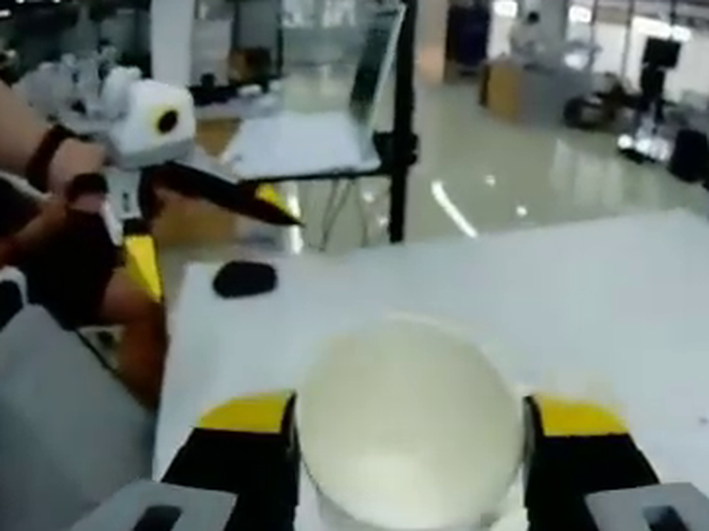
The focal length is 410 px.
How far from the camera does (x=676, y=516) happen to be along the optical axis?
0.146ft

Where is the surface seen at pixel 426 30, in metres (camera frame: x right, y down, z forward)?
(1.014, -3.504, 5.411)

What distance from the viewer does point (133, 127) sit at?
0.952ft

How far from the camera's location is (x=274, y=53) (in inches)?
216.99

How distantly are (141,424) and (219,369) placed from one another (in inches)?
4.71

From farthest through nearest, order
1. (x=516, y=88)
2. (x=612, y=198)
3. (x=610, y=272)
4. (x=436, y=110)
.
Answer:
(x=436, y=110)
(x=516, y=88)
(x=612, y=198)
(x=610, y=272)

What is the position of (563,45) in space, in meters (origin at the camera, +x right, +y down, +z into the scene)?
(2.806, -2.967, 4.544)

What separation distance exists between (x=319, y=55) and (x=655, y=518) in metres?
6.28

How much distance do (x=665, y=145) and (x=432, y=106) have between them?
3.18 meters

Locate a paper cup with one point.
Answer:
(409, 428)

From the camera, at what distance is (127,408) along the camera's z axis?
0.37 metres

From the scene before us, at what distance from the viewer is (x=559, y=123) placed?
4624 mm

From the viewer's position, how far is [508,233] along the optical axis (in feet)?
2.45

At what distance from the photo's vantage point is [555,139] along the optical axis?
171.14 inches

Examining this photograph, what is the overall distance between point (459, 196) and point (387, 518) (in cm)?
300.6

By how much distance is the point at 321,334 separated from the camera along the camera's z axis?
20.55 inches

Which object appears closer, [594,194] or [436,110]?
[594,194]

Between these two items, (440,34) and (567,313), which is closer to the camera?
(567,313)
